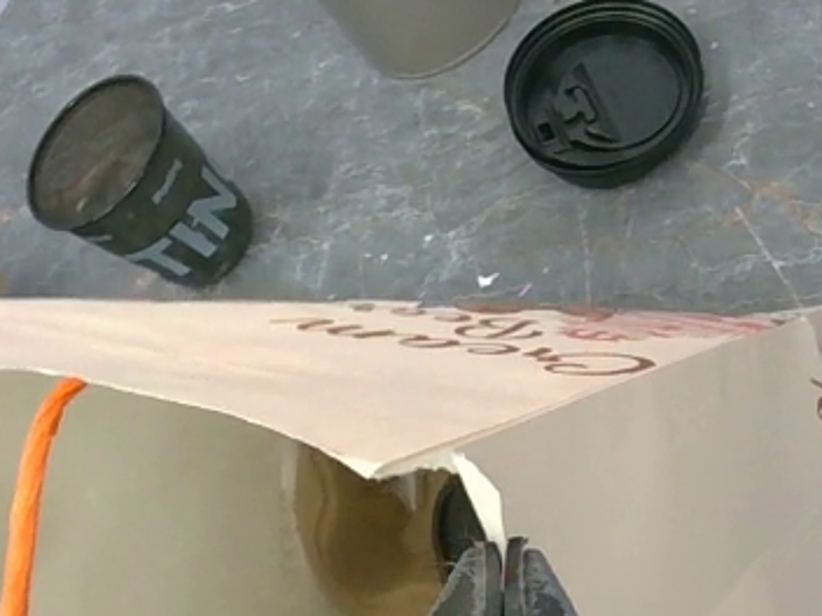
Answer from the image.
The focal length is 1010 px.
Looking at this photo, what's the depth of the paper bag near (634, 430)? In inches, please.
Depth: 7.4 inches.

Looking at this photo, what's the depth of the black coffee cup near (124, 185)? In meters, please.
0.481 meters.

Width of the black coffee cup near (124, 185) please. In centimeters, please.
The black coffee cup near (124, 185): about 7.3 centimeters.

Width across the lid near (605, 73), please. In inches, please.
I'd say 3.7 inches.

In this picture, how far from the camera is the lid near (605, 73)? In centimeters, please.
The lid near (605, 73) sits about 48.0 centimeters away.

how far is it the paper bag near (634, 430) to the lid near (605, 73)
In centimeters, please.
roughly 34.1 centimeters

